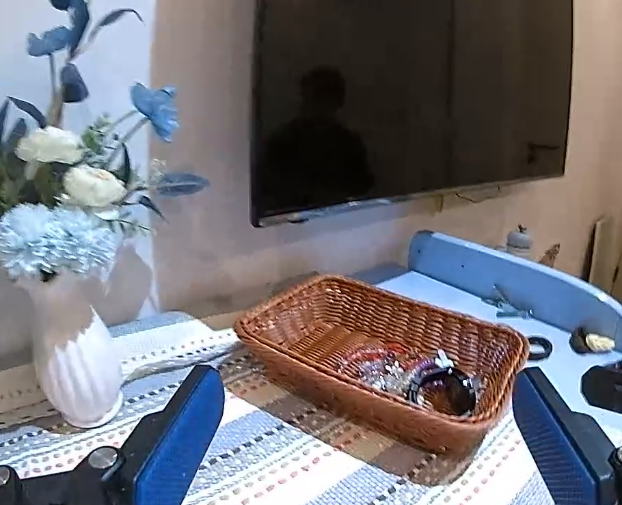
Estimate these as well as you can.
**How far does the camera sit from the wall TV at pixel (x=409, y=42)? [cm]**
52.2 cm

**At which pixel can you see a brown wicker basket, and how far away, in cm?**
(x=306, y=329), 53.2 cm

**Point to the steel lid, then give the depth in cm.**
Steel lid not found

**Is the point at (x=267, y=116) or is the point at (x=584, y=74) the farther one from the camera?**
The point at (x=584, y=74)

